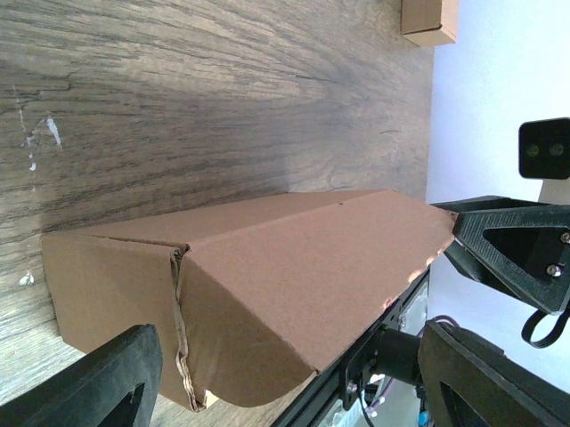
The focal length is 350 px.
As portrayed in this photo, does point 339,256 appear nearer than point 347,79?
Yes

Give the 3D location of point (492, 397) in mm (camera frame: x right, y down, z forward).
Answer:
(37, 33, 62)

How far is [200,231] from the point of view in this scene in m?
0.128

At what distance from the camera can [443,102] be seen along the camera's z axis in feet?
2.130

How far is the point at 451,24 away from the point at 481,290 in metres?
0.500

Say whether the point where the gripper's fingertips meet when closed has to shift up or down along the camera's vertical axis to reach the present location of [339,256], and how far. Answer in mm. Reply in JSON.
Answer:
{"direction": "up", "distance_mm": 20}

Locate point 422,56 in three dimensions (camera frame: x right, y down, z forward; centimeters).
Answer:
(21.2, -25.4, 54.8)

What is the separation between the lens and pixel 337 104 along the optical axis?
346 millimetres

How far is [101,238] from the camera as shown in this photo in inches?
5.10

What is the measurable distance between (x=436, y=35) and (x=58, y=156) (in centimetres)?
47.5

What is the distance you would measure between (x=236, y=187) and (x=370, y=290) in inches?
5.99

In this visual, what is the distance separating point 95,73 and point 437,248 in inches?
6.97

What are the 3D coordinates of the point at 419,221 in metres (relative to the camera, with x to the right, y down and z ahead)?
(0.072, 0.002, 0.191)

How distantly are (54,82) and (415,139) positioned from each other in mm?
526

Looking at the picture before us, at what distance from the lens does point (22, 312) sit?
0.478 feet

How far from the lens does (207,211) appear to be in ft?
0.655

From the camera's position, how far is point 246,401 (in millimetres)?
94

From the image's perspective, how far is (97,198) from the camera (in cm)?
16.6

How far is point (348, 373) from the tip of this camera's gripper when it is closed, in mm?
363

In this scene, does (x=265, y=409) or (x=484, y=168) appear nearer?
(x=265, y=409)

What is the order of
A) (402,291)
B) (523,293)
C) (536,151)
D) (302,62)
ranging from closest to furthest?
1. (402,291)
2. (523,293)
3. (536,151)
4. (302,62)

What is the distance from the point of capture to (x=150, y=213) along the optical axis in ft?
0.625

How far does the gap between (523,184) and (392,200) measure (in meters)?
0.530

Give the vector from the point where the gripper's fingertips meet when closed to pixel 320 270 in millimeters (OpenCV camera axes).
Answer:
(10, -17, 20)

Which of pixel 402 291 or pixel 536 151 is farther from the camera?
pixel 536 151

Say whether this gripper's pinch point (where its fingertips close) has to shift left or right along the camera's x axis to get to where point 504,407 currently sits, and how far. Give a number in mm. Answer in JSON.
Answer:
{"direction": "right", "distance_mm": 37}

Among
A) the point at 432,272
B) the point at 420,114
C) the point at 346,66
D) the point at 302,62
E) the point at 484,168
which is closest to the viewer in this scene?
the point at 302,62
